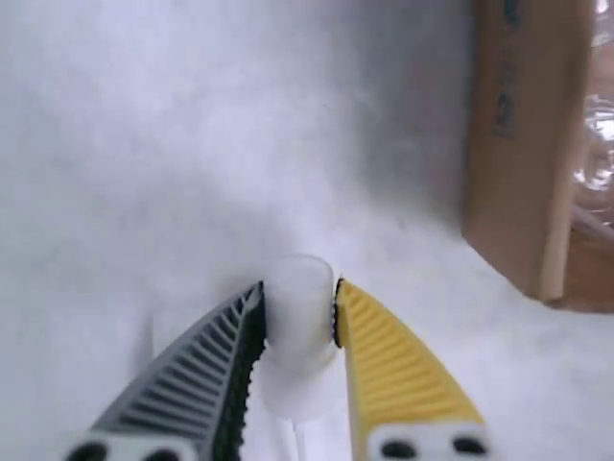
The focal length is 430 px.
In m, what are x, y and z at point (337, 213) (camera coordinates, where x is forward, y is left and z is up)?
(0.138, -0.009, 0.006)

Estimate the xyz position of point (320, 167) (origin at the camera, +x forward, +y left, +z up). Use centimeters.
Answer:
(13.5, -0.4, 2.0)

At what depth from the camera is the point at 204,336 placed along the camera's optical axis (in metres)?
0.103

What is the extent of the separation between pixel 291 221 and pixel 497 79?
70mm

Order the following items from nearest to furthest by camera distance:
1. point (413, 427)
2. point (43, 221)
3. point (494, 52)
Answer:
point (413, 427)
point (494, 52)
point (43, 221)

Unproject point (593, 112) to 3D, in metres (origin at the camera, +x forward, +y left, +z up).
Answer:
(0.121, -0.079, 0.033)

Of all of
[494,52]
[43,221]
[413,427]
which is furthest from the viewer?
[43,221]

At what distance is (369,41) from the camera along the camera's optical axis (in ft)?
0.416

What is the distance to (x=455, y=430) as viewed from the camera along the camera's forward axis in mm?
78

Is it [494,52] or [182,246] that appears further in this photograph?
[182,246]

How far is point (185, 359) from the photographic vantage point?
0.314 ft

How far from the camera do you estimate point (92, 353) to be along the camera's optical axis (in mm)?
148

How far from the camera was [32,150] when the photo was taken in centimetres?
13.4

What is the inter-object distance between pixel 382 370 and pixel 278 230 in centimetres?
5.9

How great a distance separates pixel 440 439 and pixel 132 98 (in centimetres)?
12.1

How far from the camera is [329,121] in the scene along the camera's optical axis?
0.132 metres

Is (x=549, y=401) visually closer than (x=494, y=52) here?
No

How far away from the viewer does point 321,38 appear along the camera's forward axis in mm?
127

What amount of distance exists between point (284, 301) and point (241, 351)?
0.022m

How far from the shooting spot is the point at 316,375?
12.9 centimetres

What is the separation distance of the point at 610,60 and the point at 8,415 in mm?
222

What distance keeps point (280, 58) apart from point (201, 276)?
7.2 cm

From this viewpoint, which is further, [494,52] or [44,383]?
[44,383]
